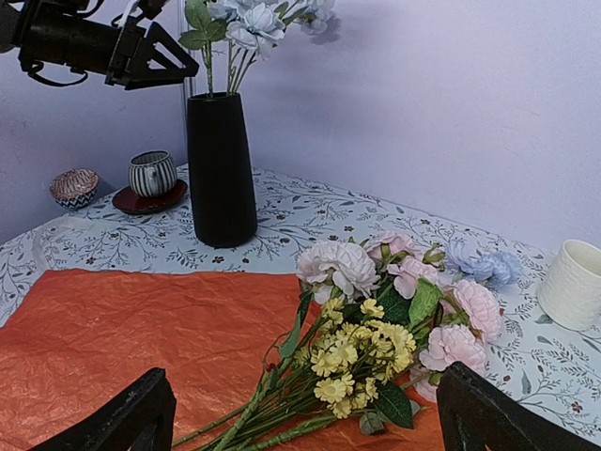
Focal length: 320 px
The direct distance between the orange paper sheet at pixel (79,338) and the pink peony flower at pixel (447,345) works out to 38 centimeters.
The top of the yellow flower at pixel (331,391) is 5 centimeters above the table.
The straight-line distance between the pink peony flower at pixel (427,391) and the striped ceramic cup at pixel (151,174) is 53 centimeters.
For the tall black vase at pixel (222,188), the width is 8 centimeters.
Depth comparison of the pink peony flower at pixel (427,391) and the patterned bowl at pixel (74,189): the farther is the patterned bowl.
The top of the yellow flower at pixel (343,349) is 7 centimeters above the table.
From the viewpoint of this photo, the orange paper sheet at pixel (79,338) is 28 centimeters away.
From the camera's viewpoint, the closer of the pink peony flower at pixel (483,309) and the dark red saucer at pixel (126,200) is the pink peony flower.
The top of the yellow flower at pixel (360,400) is 4 centimeters above the table.
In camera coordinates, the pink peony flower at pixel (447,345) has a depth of 24 centimeters.
